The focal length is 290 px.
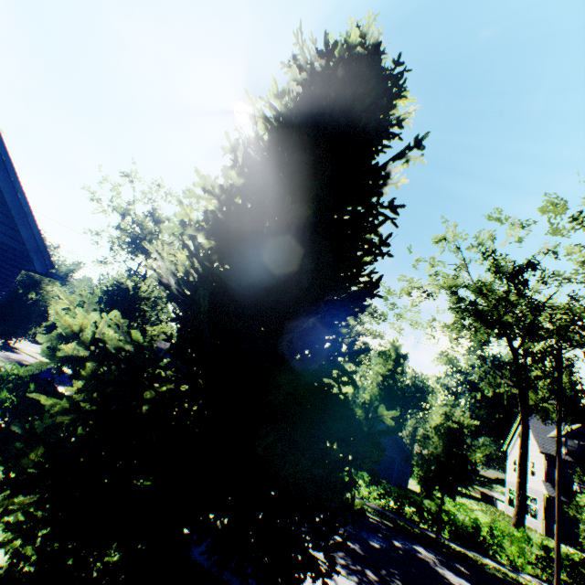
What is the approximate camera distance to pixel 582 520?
1446cm

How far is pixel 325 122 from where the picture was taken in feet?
21.2

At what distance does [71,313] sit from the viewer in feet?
15.1

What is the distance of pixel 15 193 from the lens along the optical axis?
6.18 m

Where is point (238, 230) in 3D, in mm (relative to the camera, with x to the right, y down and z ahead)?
(-890, -1009, 4785)

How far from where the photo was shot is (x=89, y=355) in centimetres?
382

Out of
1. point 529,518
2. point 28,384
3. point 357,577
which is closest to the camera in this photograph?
point 357,577

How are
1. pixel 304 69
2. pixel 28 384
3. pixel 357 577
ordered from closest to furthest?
pixel 304 69
pixel 357 577
pixel 28 384

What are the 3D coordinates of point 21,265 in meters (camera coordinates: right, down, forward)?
(-6.42, -0.64, 6.93)

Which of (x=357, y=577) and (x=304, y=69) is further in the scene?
(x=357, y=577)

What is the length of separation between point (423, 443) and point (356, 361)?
1573 cm

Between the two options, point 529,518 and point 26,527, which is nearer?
point 26,527

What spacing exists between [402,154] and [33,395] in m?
9.52

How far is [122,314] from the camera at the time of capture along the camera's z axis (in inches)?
542

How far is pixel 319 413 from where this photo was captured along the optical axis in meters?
4.41

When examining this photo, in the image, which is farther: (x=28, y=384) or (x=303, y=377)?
(x=28, y=384)

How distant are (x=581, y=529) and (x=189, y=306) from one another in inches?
833

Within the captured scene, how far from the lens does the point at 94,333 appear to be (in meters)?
3.88

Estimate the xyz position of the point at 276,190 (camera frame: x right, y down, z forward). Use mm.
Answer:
(-235, -1497, 4297)

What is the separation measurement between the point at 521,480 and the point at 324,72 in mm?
27239

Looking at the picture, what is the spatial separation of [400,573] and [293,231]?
41.6ft

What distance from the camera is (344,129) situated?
627cm

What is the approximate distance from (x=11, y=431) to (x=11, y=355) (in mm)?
22286
